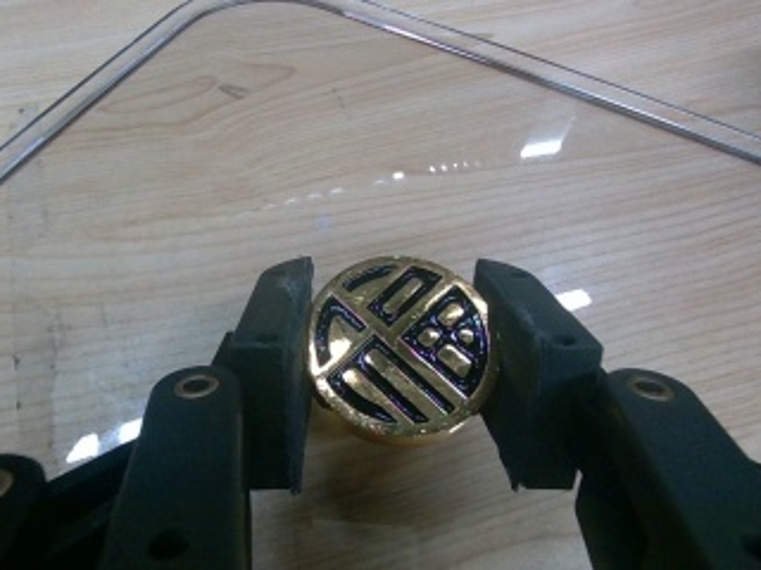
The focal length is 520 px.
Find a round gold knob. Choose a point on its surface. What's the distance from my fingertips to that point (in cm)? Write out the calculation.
Where the fingertips would meet: at (389, 319), depth ~ 11.4 cm
Round gold knob: at (403, 359), depth ~ 8.3 cm
Ahead = object depth - fingertip depth = 8.3 - 11.4 = -3.1 cm
Right of the fingertips ~ 0.0 cm
Down from the fingertips ~ 0.4 cm
Total distance = sqrt(ahead**2 + right**2 + down**2) = sqrt((-3.1)**2 + 0.0**2 + 0.4**2) = 3.1 cm
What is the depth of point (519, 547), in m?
0.101
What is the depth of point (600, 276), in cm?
13.3
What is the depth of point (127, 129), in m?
0.156
